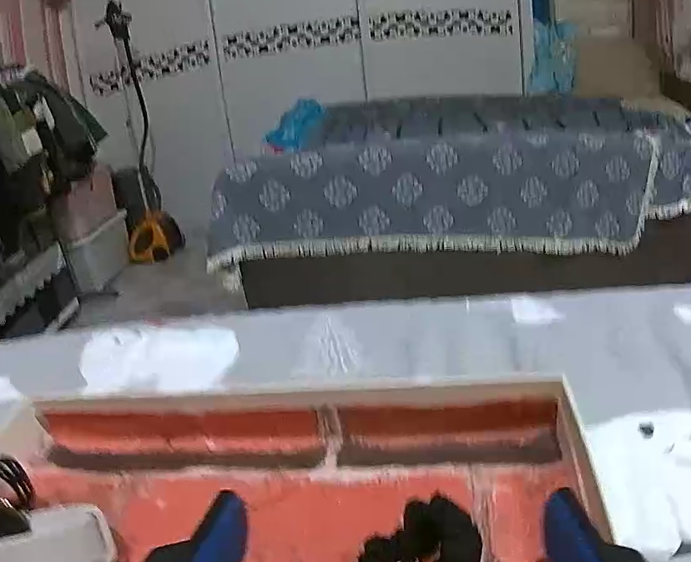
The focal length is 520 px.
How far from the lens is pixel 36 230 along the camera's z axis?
7.151 feet

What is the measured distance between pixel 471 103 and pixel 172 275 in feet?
6.615

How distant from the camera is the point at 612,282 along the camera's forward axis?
4.772 ft

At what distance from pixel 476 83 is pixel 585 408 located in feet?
10.683

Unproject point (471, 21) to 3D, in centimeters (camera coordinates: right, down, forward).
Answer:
(75.3, -170.1, 295.8)

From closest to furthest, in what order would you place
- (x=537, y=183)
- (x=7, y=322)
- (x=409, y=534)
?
(x=409, y=534)
(x=537, y=183)
(x=7, y=322)

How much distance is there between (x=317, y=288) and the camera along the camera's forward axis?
58.87 inches

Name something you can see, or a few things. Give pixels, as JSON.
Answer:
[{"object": "black scrunchie", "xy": [433, 547]}]

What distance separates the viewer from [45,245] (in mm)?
2276

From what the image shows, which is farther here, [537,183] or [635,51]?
[635,51]

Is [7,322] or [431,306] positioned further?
[7,322]

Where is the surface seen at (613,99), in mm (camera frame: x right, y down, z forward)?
(1679, -1245, 2882)

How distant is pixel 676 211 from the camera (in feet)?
4.380

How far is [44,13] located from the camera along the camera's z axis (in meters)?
2.722

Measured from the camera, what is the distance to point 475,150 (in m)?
1.335

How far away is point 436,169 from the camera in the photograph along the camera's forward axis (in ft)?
4.460

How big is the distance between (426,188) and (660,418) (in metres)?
1.191

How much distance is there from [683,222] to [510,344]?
142.6 centimetres
